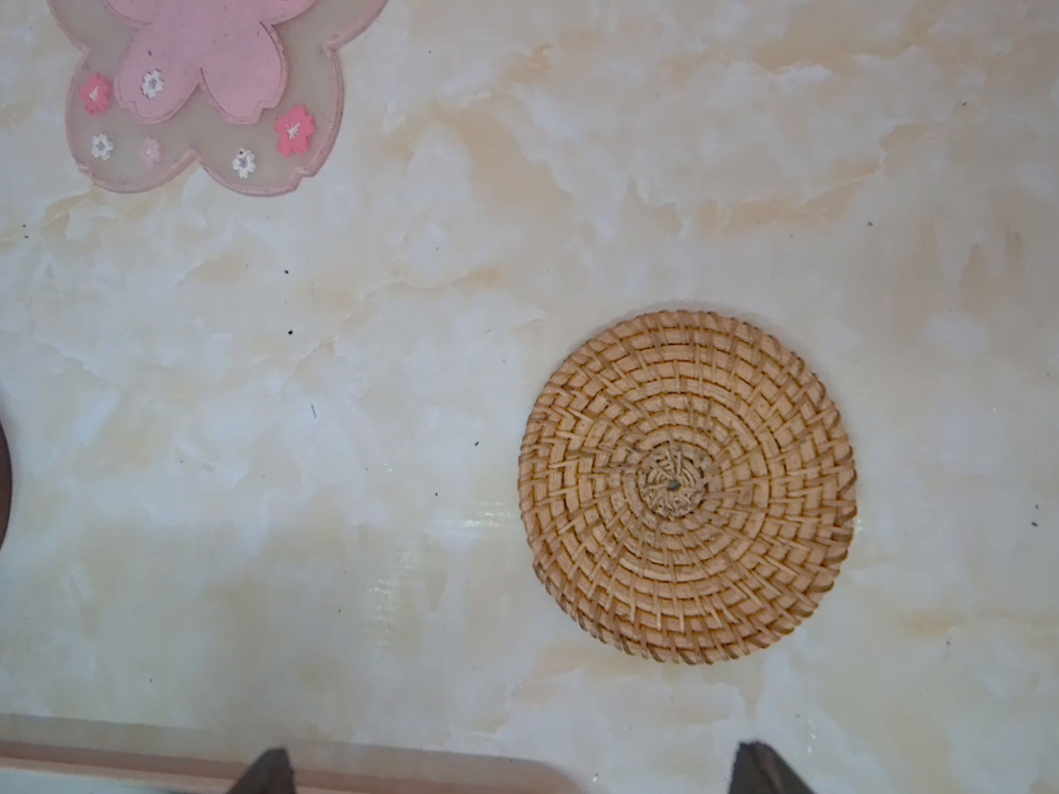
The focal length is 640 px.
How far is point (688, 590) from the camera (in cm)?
20.9
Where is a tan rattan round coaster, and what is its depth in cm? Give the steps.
Position in the image: (685, 463)
Endpoints: (519, 487), (853, 487)
Size in pixels = 853 − 519 = 334 px
True size ≈ 10.6 cm
Distance from the camera = focal length × true size / size in pixels = 640 × 10.6 / 334 = 20.3 cm
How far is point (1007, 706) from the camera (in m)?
0.194
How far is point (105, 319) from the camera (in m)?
0.257
